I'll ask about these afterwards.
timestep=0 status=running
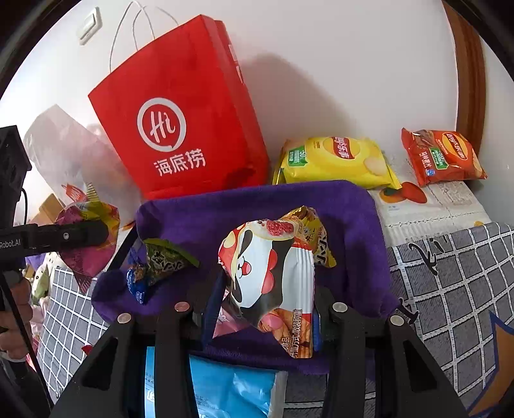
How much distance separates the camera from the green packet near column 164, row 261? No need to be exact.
Roughly 211 mm from the viewpoint.
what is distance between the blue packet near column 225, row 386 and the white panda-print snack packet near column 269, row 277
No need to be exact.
About 79 mm apart.
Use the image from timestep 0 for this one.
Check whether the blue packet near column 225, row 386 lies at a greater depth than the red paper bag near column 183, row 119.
no
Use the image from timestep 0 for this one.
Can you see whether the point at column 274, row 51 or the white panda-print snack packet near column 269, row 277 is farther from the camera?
That would be the point at column 274, row 51.
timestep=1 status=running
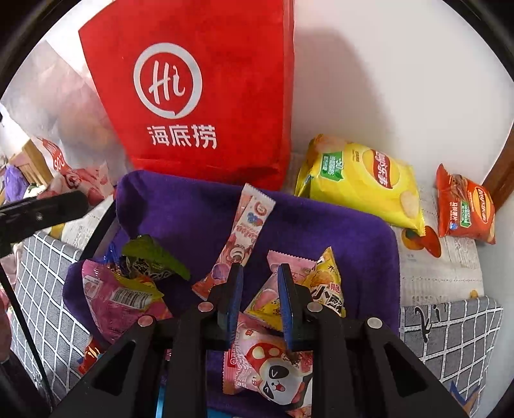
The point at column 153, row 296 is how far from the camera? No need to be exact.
Estimated at 124 mm.
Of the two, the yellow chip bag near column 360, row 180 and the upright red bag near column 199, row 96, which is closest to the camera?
The nearer one is the upright red bag.
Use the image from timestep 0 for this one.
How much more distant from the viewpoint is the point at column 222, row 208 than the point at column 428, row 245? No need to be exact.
By about 123 mm.
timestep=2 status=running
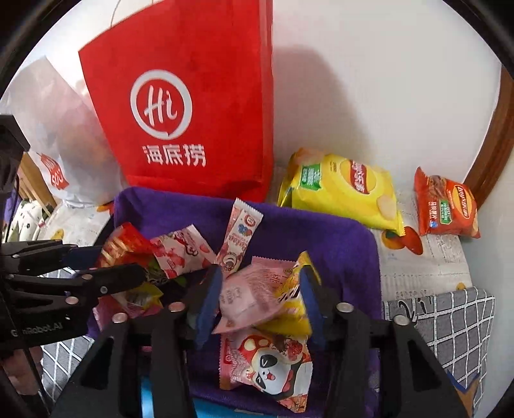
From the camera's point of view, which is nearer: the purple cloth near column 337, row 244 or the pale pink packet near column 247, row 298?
The pale pink packet is nearer the lens.
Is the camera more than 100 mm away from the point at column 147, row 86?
yes
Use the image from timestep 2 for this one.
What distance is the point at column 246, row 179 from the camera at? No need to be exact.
The camera is 224 mm from the point at column 246, row 179.
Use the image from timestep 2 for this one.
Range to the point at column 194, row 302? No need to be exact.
I'd estimate 80 mm.
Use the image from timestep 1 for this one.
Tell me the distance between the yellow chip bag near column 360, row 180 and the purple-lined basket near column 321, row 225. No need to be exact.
It's about 75 mm.
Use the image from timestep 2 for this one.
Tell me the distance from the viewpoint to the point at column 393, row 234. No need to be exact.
Depth: 248 mm.
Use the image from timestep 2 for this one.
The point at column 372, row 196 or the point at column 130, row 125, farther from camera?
The point at column 372, row 196 is deeper.
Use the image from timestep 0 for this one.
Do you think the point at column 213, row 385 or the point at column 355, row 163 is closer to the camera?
The point at column 213, row 385 is closest.
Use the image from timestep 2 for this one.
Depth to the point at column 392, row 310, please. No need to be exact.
It's roughly 170 mm from the lens.
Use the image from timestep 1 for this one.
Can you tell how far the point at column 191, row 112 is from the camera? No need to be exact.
164 mm, roughly.
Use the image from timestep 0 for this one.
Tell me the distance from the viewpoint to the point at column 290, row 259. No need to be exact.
I'd say 90 mm.
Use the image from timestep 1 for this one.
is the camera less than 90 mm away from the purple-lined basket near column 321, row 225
no
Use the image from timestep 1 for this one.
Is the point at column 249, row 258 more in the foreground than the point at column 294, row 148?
yes
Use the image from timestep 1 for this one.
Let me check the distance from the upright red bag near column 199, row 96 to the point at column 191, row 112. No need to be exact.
22 mm or so.
